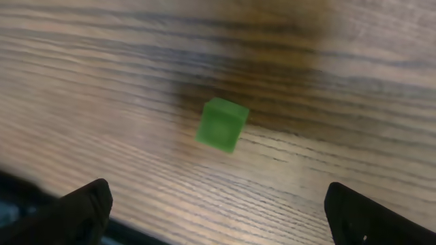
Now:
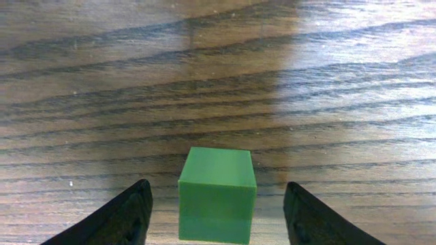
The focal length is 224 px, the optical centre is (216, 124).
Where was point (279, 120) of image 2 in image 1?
[269, 95]
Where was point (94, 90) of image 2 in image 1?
[168, 47]
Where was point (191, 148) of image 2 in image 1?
[215, 97]
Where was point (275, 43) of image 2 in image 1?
[278, 47]
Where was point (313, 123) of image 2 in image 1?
[289, 102]
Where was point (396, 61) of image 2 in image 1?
[347, 77]
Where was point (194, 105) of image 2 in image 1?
[222, 72]
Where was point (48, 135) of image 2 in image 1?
[132, 67]
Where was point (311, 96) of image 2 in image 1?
[292, 85]
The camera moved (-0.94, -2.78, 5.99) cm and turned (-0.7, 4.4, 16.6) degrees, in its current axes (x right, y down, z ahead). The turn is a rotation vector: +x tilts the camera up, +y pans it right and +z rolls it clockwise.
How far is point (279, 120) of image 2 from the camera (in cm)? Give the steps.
Match in image 1: (269, 95)
Lens distortion: small
With the camera's turn undone = (269, 95) rotated by (0.7, -4.4, -16.6) degrees = (241, 81)
Disparity in y = 81 - 120 = -39 px
Pixels from centre = 81 - 124 = -43 px
Depth = (focal length · move down - pixels from centre · move ahead) / disparity = (224 · (-2.78) - (-43) · 5.99) / (-39) = (-622.72 - (-257.57)) / (-39) = -365.15 / (-39) = 9.4 cm
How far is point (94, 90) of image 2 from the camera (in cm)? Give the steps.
Match in image 1: (168, 47)
Lens distortion: small
With the camera's turn undone = (168, 47) rotated by (0.7, -4.4, -16.6) degrees = (129, 62)
Disparity in x = 129 - 94 = 35 px
Pixels from centre = 129 - 216 = -87 px
Depth = (focal length · move right - pixels from centre · move ahead) / disparity = (224 · (-0.94) - (-87) · 5.99) / 35 = (-210.56 - (-521.13)) / 35 = 310.57 / 35 = 8.9 cm
